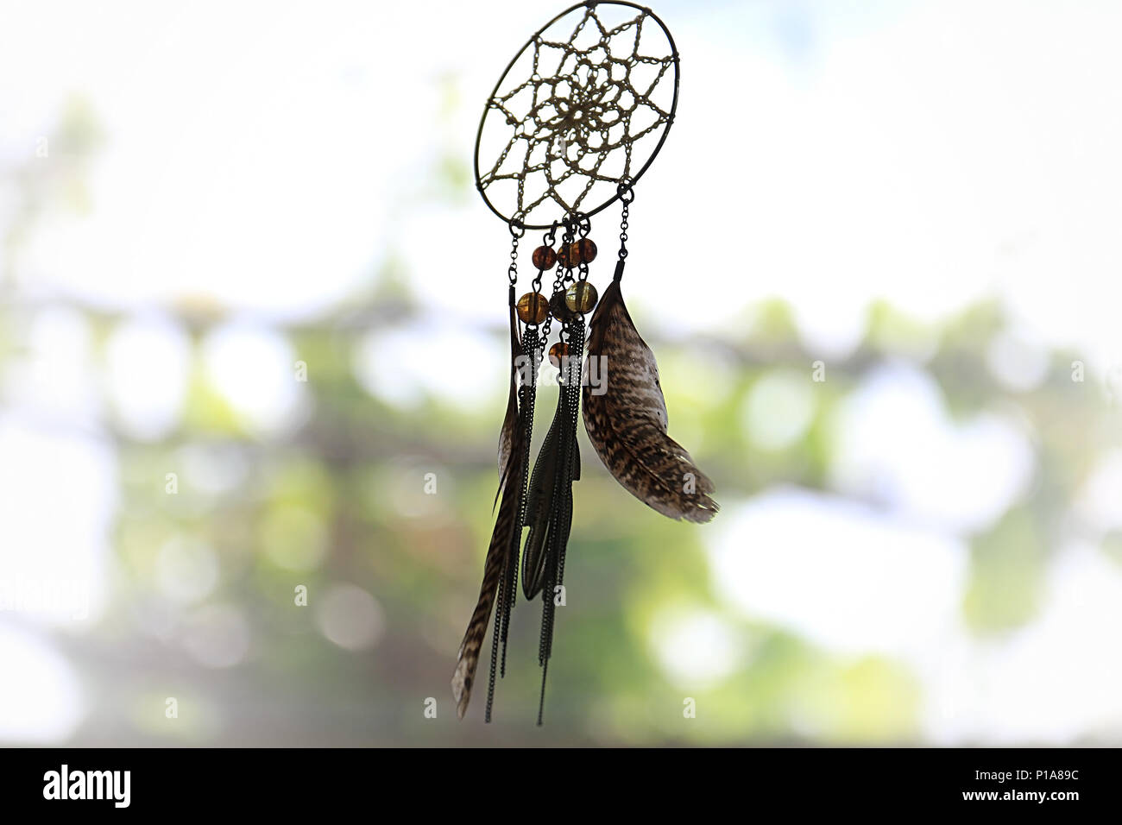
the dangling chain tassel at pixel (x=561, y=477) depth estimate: 36.3cm.
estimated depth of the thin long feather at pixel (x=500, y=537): 35.9cm.
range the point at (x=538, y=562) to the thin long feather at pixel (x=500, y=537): 1.3cm.
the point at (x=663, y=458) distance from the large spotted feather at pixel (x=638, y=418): 1.7cm.
